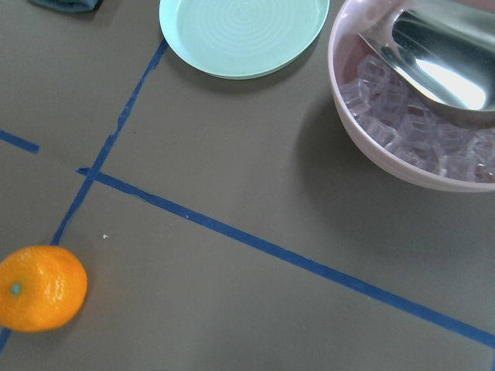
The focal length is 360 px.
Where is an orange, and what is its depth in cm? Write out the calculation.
Position in the image: (43, 278)
Edges: (43, 246), (43, 330)
Size in the image = 330 - 246 = 84 px
Actual size ~ 6.9 cm
Distance = focal length * actual size / size in the image = 360 * 6.9 / 84 = 29.6 cm
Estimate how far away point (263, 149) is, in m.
0.358
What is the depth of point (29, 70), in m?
0.416
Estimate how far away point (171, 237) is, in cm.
34.3
